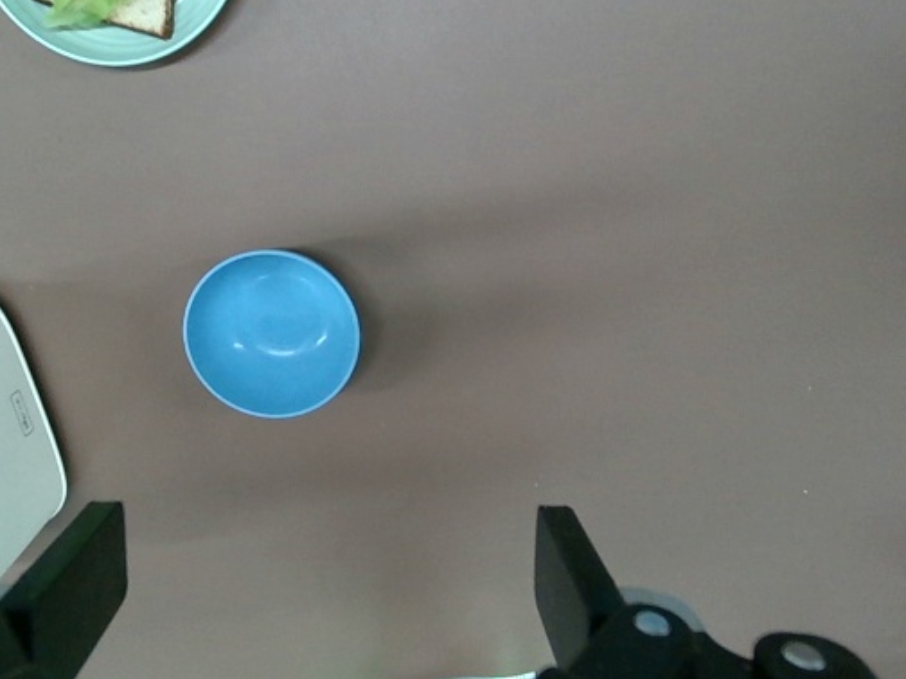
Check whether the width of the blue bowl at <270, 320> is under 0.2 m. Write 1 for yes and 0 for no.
1
